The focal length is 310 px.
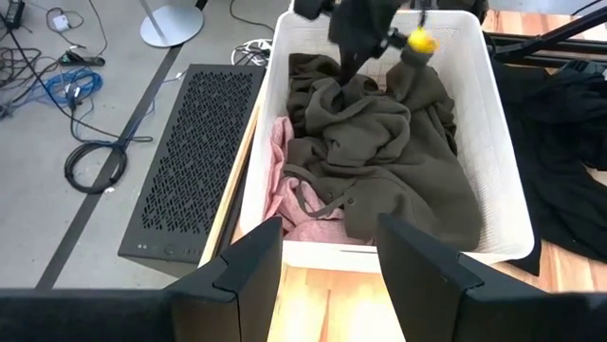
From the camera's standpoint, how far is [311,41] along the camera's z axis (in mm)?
500

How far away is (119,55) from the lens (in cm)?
190.9

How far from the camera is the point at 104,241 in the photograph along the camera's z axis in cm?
132.9

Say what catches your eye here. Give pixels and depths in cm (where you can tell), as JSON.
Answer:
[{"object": "fuzzy pink garment", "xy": [284, 185]}, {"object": "olive-green fabric garment", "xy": [389, 151], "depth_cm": 42.3}]

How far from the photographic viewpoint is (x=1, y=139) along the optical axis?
1.659m

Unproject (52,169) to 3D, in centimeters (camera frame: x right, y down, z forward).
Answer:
(-128.0, -2.3, 153.5)

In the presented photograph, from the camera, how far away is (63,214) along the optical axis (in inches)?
55.48

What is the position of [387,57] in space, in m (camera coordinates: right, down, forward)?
(0.130, -0.186, 0.489)

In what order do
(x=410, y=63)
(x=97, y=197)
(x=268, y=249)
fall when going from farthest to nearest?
(x=97, y=197), (x=410, y=63), (x=268, y=249)

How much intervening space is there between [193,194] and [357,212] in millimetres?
486

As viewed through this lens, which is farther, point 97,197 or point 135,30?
point 135,30

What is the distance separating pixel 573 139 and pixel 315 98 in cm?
47.8

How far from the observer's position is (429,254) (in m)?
0.073

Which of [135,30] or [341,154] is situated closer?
[341,154]

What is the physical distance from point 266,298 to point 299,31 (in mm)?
486

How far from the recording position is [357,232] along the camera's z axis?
39.8 centimetres

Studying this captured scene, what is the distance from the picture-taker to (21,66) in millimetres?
1934

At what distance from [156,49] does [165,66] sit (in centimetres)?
18.7
